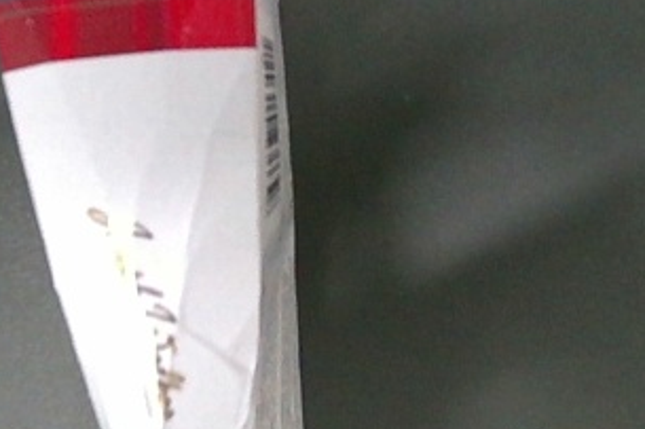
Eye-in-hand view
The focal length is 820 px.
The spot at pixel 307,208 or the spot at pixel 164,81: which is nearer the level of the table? the spot at pixel 307,208
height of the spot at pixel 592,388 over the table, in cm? ~0.0 cm
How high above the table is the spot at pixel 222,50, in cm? ~11.3 cm
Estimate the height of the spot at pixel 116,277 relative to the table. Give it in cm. ~11.4 cm
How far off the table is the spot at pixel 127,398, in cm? ~11.3 cm
